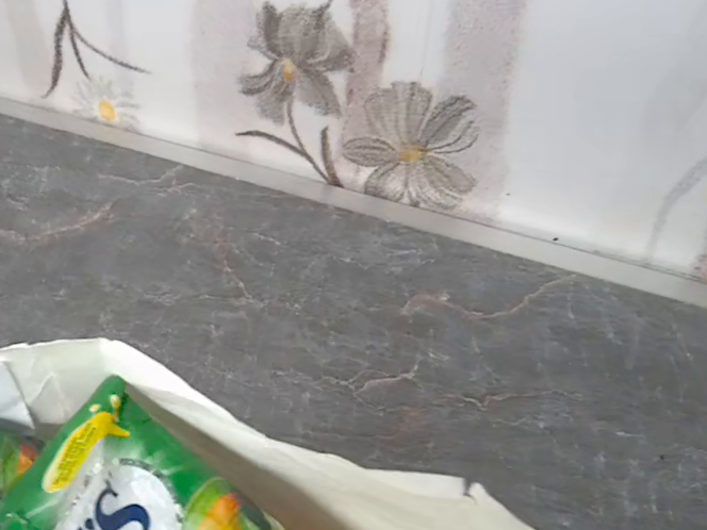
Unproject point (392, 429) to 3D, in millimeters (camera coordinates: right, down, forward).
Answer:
(22, 99, 476)

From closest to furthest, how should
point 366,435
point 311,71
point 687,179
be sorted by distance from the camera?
point 366,435
point 687,179
point 311,71

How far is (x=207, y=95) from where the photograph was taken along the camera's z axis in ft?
2.043

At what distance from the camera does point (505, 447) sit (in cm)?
47.3

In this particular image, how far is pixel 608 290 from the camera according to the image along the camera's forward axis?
1.804 ft

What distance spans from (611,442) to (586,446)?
1.4cm

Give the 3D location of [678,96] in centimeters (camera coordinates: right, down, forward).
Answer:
(17.8, -8.7, 51.0)

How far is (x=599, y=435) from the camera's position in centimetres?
48.1

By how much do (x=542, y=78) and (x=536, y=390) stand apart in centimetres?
18.5

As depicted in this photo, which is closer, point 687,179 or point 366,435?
point 366,435

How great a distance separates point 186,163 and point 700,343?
385 millimetres

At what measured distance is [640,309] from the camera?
1.772 feet

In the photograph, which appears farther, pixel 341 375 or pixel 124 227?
pixel 124 227

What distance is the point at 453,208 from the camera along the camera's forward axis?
61.2 cm

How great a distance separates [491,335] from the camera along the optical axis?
0.523 metres

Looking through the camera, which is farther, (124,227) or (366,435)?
(124,227)

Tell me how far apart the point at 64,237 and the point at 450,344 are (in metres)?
0.309

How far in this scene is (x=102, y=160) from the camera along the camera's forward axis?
62.1 centimetres

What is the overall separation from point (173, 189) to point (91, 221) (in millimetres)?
73

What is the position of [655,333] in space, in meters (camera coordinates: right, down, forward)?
(0.181, 0.046, 0.528)

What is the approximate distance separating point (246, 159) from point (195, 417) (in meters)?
0.488

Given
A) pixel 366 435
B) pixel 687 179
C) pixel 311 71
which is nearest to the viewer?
pixel 366 435

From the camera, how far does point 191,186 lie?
0.603 m
